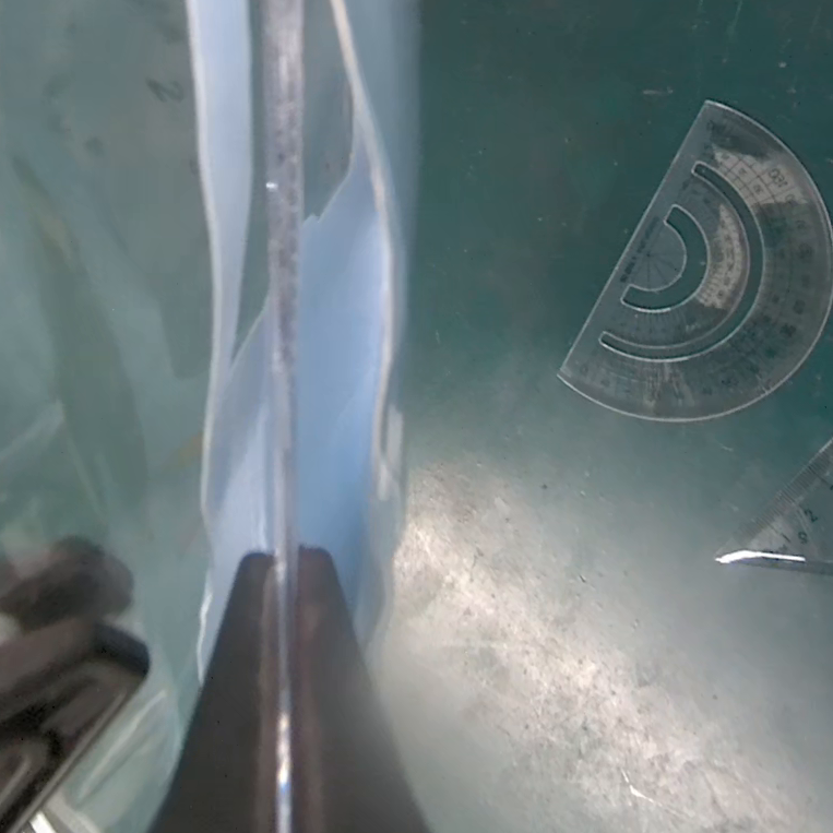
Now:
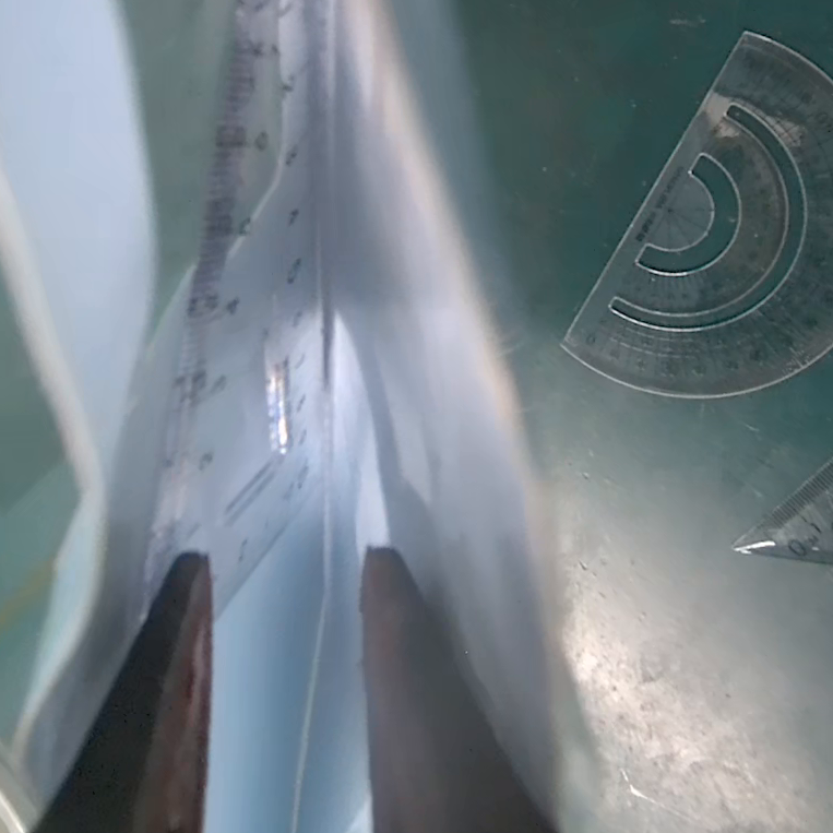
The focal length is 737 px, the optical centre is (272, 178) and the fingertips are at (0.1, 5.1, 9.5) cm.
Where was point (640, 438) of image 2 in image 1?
[629, 459]
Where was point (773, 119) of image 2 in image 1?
[733, 175]
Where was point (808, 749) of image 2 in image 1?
[788, 745]
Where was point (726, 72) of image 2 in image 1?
[692, 135]
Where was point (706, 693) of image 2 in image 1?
[695, 695]
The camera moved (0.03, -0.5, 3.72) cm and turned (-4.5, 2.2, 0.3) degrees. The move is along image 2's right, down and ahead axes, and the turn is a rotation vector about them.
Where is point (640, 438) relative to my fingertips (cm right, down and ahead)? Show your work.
In image 1: (629, 459)
Lens distortion: small
Without the rotation = (629, 459) rotated by (4.5, -2.2, -0.3) degrees = (587, 389)
Parallax in x = 587 − 640 = -53 px
Pixels from centre = 587 − 272 = 315 px
Depth = (focal length × move right − pixels from centre × move ahead) / parallax = (737 × 0.03 − 315 × 3.72) / (-53) = (22.11 − 1171.8) / (-53) = -1149.69 / (-53) = 21.7 cm
Right of the camera ≈ 10.8 cm
Down from the camera ≈ 7.2 cm
From the fingertips = (right, down, depth) − fingertips = (10.8, 7.2, 21.7) − (0.1, 5.1, 9.5) = (10.7, 2.1, 12.2) cm
If I closed now, would that point be between the fingertips? no
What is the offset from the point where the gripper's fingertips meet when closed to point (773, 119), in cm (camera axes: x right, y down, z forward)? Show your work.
In image 1: (733, 175)
Lens distortion: small
Without the rotation = (733, 175) rotated by (4.5, -2.2, -0.3) degrees = (696, 115)
Parallax in x = 696 − 773 = -77 px
Pixels from centre = 696 − 272 = 424 px
Depth = (focal length × move right − pixels from centre × move ahead) / parallax = (737 × 0.03 − 424 × 3.72) / (-77) = (22.11 − 1577.28) / (-77) = -1555.17 / (-77) = 20.2 cm
Right of the camera = (x − centre x) × depth / focal length = (773 − 272) × 20.2 / 737 = 13.7 cm
Down from the camera = (y − centre y) × depth / focal length = (119 − 178) × 20.2 / 737 = -1.6 cm
From the fingertips = (right, down, depth) − fingertips = (13.7, -1.6, 20.2) − (0.1, 5.1, 9.5) = (13.6, -6.7, 10.7) cm
If I closed now, would that point be between the fingertips? no
